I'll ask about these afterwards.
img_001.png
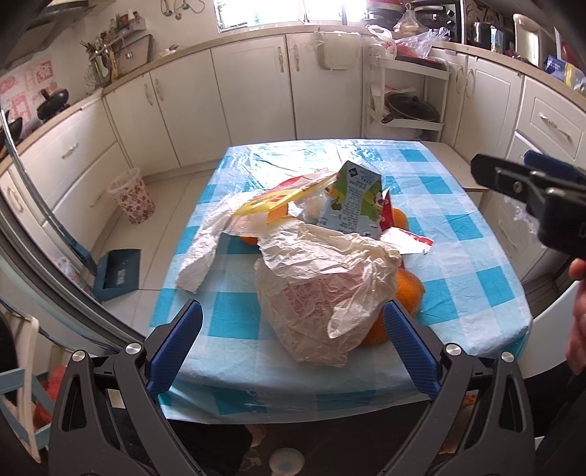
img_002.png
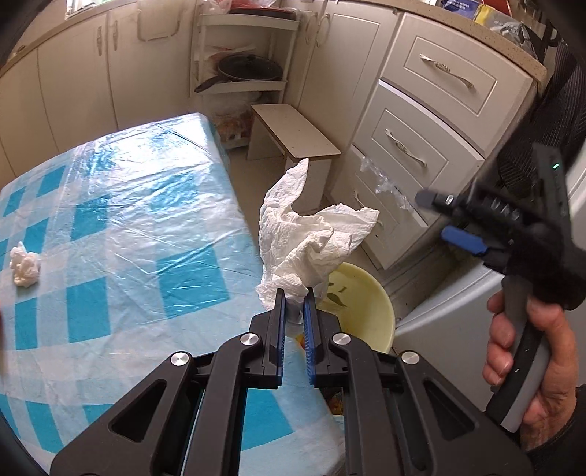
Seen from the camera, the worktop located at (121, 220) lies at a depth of 18.7 centimeters.
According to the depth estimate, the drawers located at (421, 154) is 42.7 centimeters from the camera.
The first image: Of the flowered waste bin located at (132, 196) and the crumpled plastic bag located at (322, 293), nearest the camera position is the crumpled plastic bag.
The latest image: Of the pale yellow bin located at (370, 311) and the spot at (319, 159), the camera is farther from the spot at (319, 159).
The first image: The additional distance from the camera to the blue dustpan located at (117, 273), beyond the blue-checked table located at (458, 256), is 55.6 centimeters.
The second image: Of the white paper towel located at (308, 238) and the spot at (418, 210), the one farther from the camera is the spot at (418, 210).
